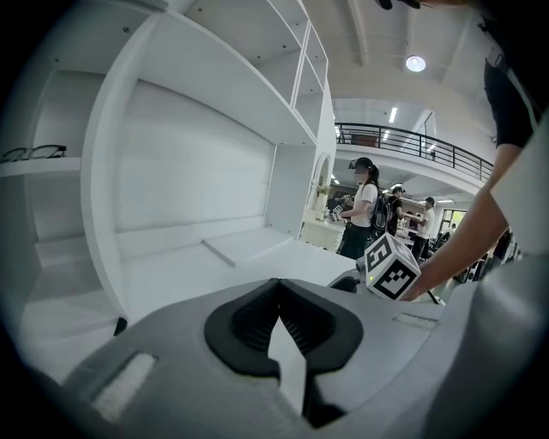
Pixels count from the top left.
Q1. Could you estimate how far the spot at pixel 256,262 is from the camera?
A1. It's roughly 41.8 cm from the lens.

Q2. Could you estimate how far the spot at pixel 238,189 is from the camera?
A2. It's roughly 58.5 cm from the lens.

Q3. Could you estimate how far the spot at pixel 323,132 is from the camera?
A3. It's roughly 136.6 cm from the lens.

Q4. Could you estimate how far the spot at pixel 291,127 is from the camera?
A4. It's roughly 45.2 cm from the lens.

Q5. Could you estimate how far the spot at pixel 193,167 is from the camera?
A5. It's roughly 38.3 cm from the lens.

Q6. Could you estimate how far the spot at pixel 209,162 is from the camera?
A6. It's roughly 42.8 cm from the lens.

